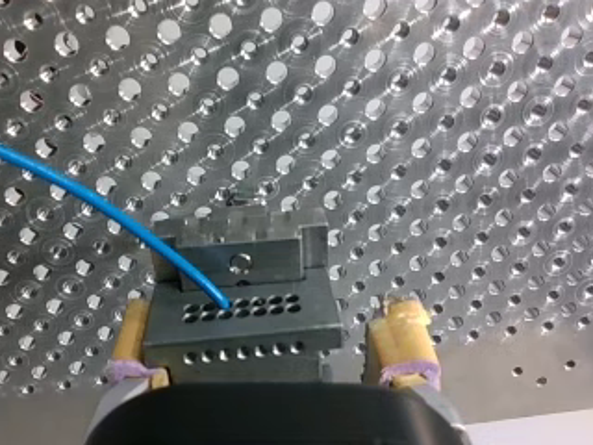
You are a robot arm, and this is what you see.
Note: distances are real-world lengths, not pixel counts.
The spot at 345,373 and the spot at 493,312 sit about 8.4 cm from each other.
The spot at 425,216 is at a depth of 26.6 cm.
Between the spot at 102,329 and the spot at 323,82, the lens is nearest to the spot at 323,82.
The distance separating the spot at 351,267 and the spot at 323,82 is roughly 9.2 cm.
The spot at 504,158 lies at roughly 25.7 cm from the camera.
